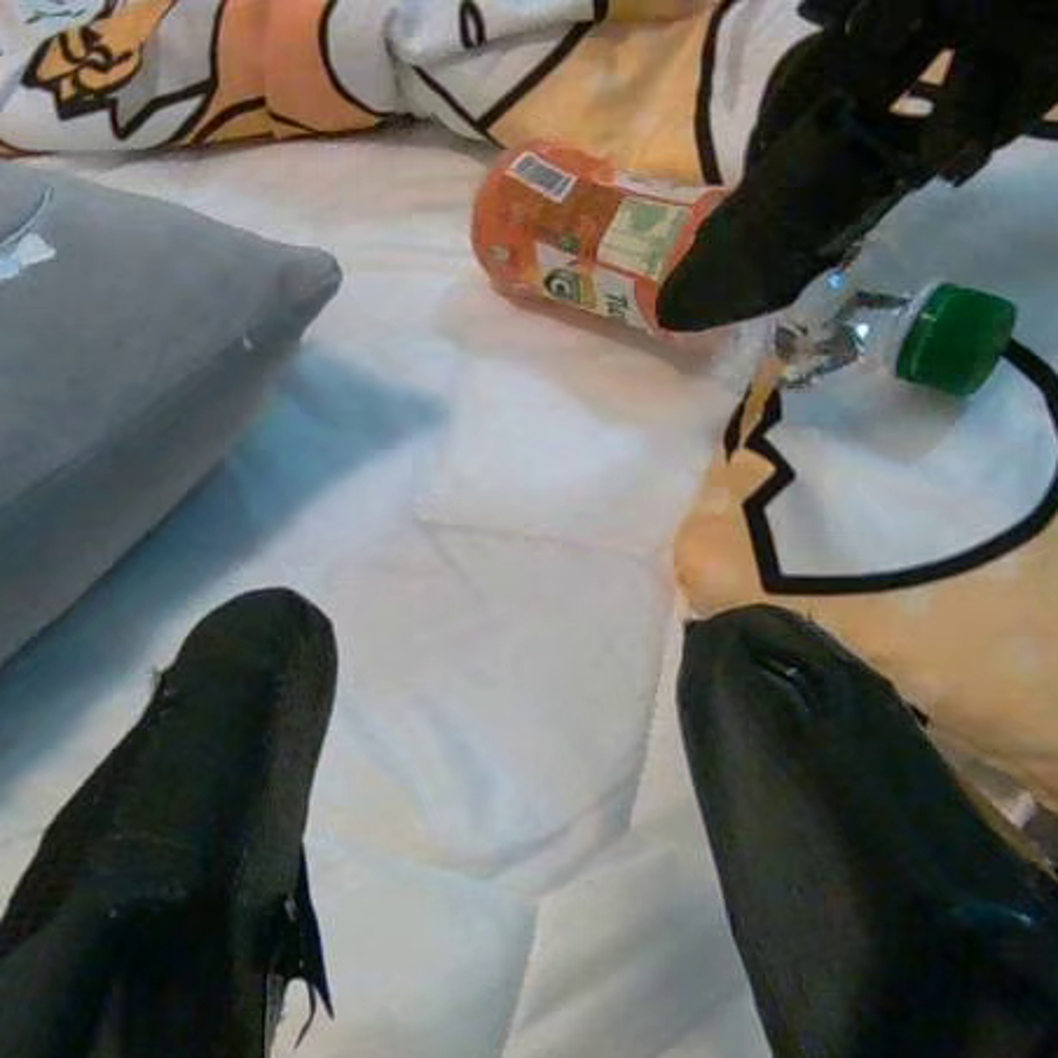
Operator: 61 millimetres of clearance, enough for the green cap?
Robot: Yes
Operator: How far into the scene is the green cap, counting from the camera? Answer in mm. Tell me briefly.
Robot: I'd estimate 273 millimetres.
